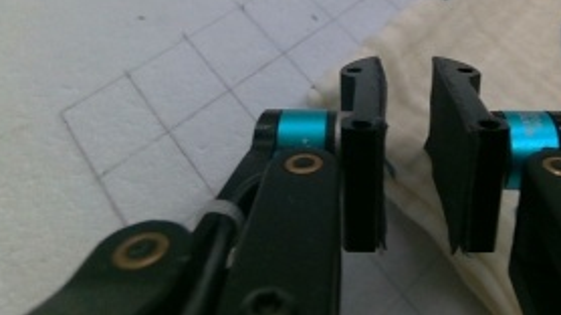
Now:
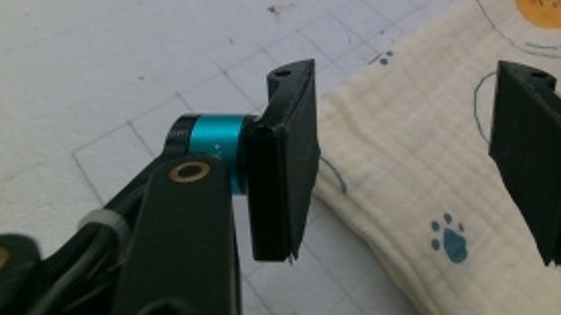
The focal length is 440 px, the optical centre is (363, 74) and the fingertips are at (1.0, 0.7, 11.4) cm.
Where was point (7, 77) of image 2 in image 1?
out of view
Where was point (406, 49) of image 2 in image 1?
out of view
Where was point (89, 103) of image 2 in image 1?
[80, 51]
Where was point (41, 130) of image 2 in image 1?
[24, 85]
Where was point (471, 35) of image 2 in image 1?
out of view
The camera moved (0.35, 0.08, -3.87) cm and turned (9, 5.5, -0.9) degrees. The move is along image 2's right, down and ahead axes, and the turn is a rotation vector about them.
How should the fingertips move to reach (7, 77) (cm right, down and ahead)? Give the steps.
In image 1: out of view, so can't triangulate
Depth by eye: about 16.3 cm
Right of the camera: about -13.4 cm
Down from the camera: about 0.1 cm
Offset = (right, down, depth) - fingertips = (-13.4, 0.1, 16.3) - (1.0, 0.7, 11.4) = (-14.4, -0.6, 4.9) cm
Between the fingers? no
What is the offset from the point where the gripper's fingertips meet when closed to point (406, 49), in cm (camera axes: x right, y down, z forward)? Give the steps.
In image 1: out of view, so can't triangulate
Depth by eye: about 19.1 cm
Right of the camera = (x - centre x) * depth / focal length = (406 - 363) * 19.1 / 440 = 1.9 cm
Down from the camera = (y - centre y) * depth / focal length = (49 - 74) * 19.1 / 440 = -1.1 cm
Offset = (right, down, depth) - fingertips = (1.9, -1.1, 19.1) - (1.0, 0.7, 11.4) = (0.9, -1.8, 7.7) cm
Between the fingers? no
